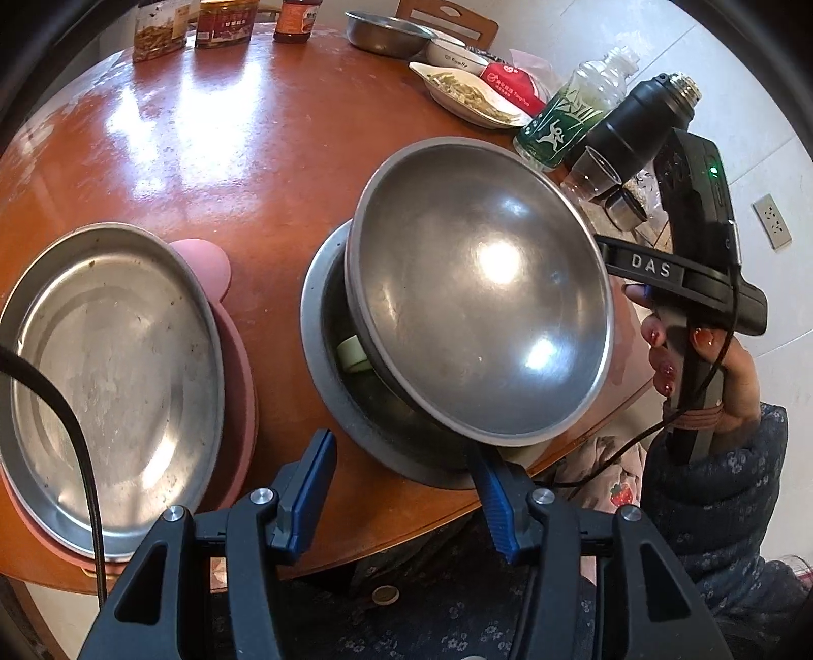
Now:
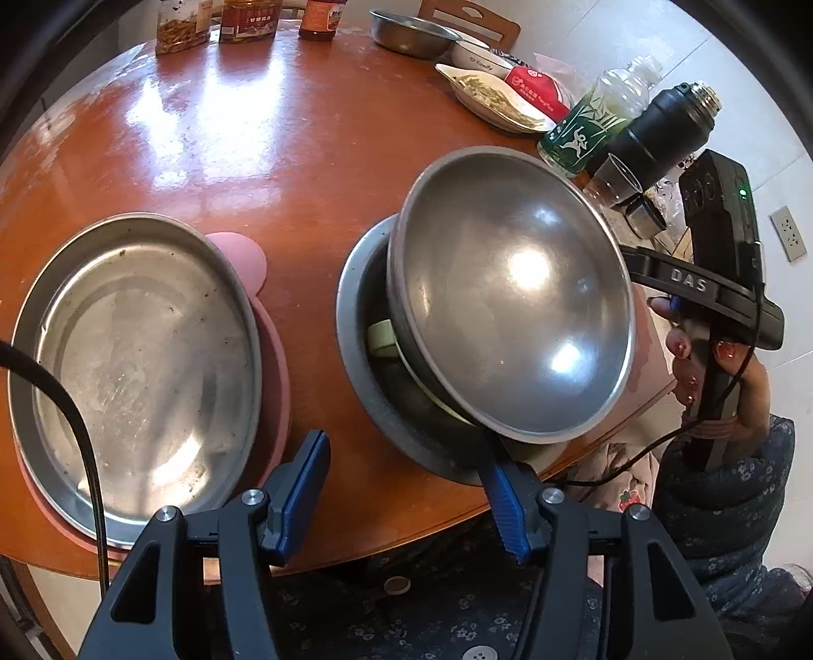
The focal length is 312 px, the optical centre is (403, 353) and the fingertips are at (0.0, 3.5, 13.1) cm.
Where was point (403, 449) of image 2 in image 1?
[374, 454]
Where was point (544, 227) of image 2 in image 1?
[513, 220]
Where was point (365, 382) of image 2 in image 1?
[331, 385]
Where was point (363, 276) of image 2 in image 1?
[327, 276]
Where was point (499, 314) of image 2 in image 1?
[469, 312]
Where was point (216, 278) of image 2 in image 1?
[181, 286]
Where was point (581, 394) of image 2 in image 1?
[559, 391]
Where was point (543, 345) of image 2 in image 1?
[517, 342]
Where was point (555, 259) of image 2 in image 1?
[526, 253]
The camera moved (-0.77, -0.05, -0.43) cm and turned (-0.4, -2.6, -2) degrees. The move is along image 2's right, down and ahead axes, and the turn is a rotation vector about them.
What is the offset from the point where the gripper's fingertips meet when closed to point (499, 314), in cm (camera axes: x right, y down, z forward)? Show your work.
In image 1: (469, 312)
Lens distortion: too large to triangulate
Estimated depth ~ 12.3 cm
Right of the camera = (x - centre x) * depth / focal length = (499 - 403) * 12.3 / 312 = 3.8 cm
Down from the camera = (y - centre y) * depth / focal length = (314 - 353) * 12.3 / 312 = -1.5 cm
Offset = (right, down, depth) - fingertips = (3.8, -1.5, 12.3) - (0.0, 3.5, 13.1) = (3.8, -5.0, -0.8) cm
Between the fingers? no
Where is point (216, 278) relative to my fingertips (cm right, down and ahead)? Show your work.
In image 1: (181, 286)
Lens distortion: too large to triangulate
Estimated depth ~ 11.1 cm
Right of the camera ~ -7.8 cm
Down from the camera ~ -3.2 cm
Offset = (right, down, depth) - fingertips = (-7.8, -3.2, 11.1) - (0.0, 3.5, 13.1) = (-7.8, -6.7, -2.0) cm
Between the fingers? no
